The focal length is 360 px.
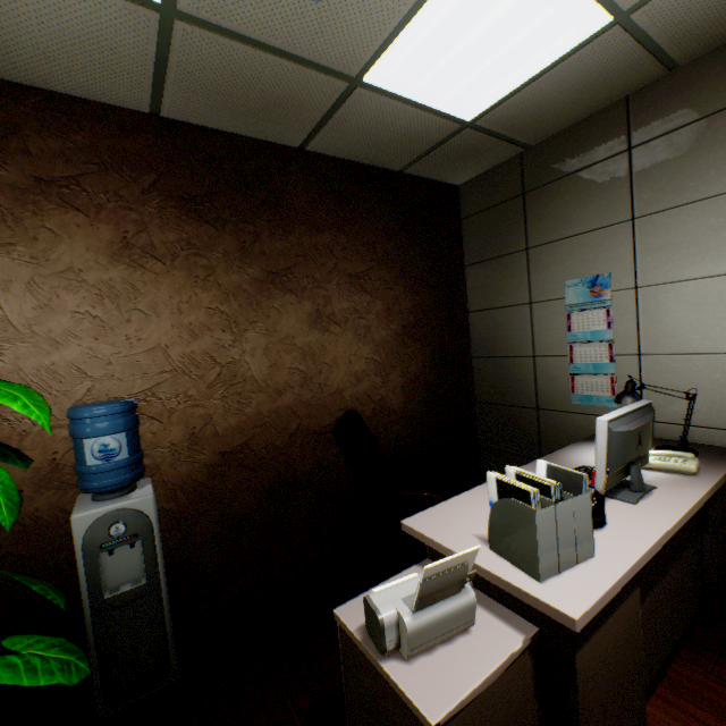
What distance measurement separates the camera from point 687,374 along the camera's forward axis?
96.0 inches

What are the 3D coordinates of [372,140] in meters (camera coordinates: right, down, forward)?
(0.07, -1.72, 2.81)

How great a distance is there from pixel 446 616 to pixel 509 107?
306cm

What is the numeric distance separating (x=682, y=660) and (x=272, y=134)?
3.95 metres

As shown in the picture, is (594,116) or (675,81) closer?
(675,81)

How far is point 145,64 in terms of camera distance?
1893 millimetres

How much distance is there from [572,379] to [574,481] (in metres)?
1.97

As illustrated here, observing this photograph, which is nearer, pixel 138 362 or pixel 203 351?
pixel 138 362

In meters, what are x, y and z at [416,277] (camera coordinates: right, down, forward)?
(0.52, -0.83, 3.50)

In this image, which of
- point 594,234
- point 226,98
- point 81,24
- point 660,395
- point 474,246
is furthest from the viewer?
point 474,246

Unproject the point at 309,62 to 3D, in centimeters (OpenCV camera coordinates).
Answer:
(-30, -166, 200)

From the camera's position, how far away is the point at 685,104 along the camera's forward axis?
2.30m

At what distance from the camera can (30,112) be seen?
196cm

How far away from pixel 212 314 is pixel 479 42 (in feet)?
7.30

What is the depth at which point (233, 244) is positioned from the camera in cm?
255

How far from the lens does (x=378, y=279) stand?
128 inches

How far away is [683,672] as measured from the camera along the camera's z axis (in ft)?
5.80

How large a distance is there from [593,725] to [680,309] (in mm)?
2408

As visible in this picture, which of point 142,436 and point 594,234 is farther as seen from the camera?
point 594,234

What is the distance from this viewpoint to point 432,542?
1.56m

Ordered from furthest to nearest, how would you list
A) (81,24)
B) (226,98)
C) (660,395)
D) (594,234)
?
(594,234)
(660,395)
(226,98)
(81,24)

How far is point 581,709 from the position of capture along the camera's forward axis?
119 cm

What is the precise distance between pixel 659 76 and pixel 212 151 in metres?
3.00
